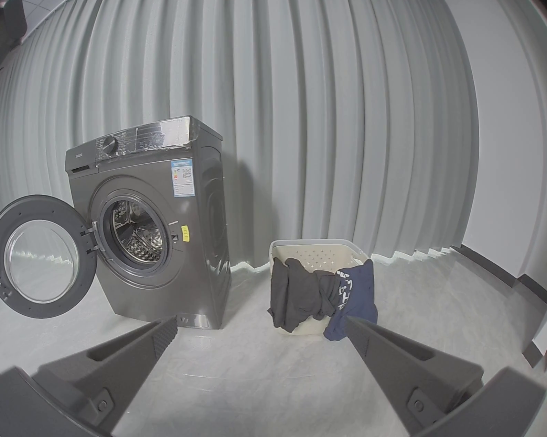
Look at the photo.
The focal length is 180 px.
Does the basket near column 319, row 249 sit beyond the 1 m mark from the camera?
no
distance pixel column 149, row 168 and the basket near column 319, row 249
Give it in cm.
approx. 75.7 cm
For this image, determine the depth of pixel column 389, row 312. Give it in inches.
approx. 30.5 in
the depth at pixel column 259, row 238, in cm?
approx. 112.4 cm
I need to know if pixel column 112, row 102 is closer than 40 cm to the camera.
no
